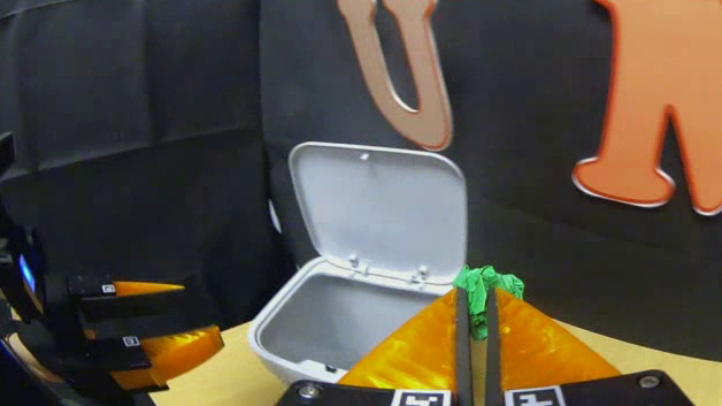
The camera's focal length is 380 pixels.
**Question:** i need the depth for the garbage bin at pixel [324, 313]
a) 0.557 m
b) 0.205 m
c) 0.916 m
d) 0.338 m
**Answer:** a

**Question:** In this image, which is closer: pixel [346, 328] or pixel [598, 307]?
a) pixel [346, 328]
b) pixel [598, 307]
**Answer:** b

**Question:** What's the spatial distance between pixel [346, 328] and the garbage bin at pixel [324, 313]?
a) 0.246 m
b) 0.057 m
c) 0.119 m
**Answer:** b

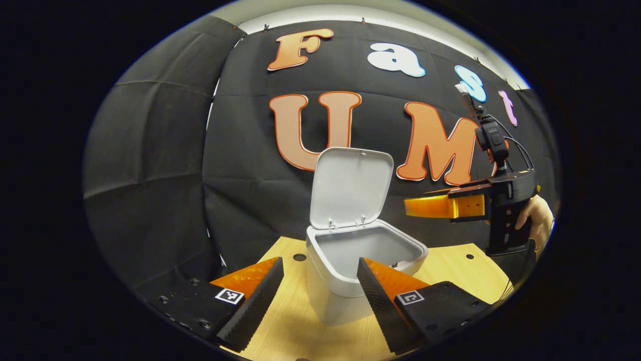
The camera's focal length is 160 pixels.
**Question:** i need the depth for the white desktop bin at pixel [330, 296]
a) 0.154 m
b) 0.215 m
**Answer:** b

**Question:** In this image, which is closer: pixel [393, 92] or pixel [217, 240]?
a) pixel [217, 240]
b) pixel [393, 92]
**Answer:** b

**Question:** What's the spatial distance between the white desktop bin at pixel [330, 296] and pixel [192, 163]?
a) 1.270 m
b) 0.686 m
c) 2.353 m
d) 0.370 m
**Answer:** b

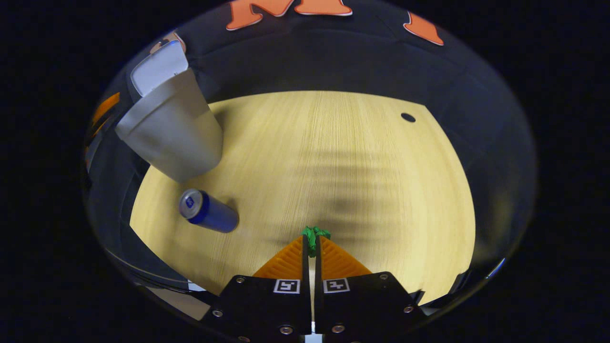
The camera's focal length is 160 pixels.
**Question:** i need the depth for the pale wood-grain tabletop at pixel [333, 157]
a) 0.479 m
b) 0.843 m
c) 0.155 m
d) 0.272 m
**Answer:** d

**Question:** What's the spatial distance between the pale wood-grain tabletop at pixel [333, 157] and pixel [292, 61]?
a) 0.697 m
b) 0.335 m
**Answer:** b

